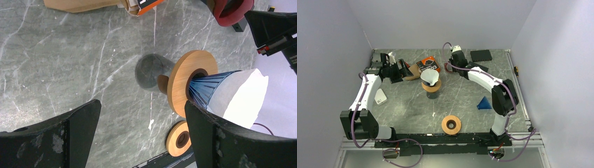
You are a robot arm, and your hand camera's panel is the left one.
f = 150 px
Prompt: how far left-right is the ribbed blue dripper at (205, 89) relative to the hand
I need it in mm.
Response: About 85 millimetres to the right.

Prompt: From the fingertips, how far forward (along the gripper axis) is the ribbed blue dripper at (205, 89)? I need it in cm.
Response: Something like 4.9 centimetres.

